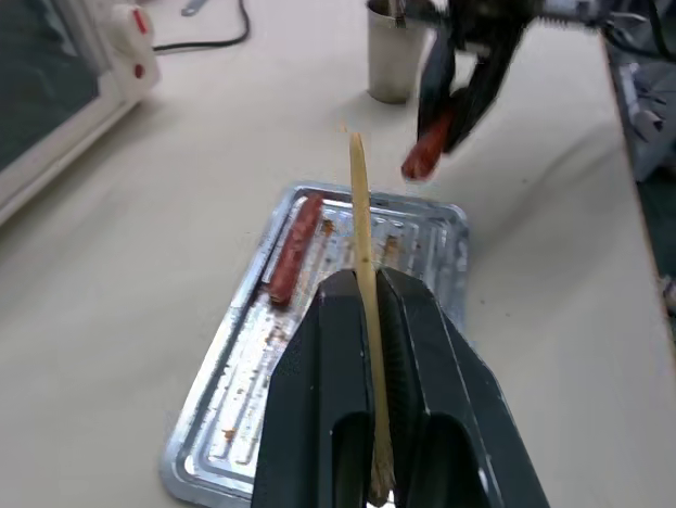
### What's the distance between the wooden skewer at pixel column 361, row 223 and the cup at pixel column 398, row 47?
Approximately 33.6 cm.

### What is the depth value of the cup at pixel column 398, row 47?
Approximately 38.9 cm.

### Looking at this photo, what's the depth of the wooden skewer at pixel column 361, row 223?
Approximately 11.1 cm.

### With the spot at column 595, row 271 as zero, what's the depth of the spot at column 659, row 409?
Approximately -5.9 cm.

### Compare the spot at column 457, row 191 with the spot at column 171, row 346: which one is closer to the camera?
The spot at column 171, row 346.

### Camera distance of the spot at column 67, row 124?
Approximately 33.2 cm.

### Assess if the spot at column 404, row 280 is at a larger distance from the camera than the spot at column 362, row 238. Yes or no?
No.

